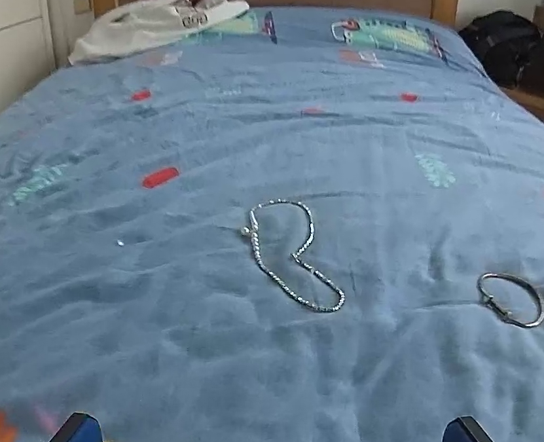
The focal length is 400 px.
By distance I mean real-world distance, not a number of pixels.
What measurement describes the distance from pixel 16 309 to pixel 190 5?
50.77 inches

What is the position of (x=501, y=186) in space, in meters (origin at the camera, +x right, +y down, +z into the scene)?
(0.318, -0.062, 0.501)

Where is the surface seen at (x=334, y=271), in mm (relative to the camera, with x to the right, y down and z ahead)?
(53, 42, 336)

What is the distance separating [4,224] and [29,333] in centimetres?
20.1

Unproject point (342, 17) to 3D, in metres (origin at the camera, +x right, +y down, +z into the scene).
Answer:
(0.238, -0.727, 1.280)

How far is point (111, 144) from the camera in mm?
565

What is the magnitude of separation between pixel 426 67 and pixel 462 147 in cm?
61.4

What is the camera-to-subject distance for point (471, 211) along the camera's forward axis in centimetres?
43.3

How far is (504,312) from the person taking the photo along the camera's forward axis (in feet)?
0.98

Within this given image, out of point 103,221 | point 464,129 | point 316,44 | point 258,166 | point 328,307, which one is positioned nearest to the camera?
point 328,307

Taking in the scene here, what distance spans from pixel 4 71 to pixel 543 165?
1708 millimetres

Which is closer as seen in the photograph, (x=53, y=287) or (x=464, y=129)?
(x=53, y=287)

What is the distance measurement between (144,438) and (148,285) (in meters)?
0.14

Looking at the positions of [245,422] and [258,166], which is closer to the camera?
[245,422]

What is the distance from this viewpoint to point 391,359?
0.27 meters

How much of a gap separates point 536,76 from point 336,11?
3.421 feet

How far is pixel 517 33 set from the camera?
4.467ft

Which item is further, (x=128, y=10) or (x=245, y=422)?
(x=128, y=10)

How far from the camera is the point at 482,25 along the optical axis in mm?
1462

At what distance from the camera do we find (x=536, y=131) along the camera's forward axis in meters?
0.75

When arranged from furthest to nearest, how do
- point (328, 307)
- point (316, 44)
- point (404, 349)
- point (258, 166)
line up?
point (316, 44) → point (258, 166) → point (328, 307) → point (404, 349)

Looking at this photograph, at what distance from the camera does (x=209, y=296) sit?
0.31 meters

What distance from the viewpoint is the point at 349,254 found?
0.35 meters
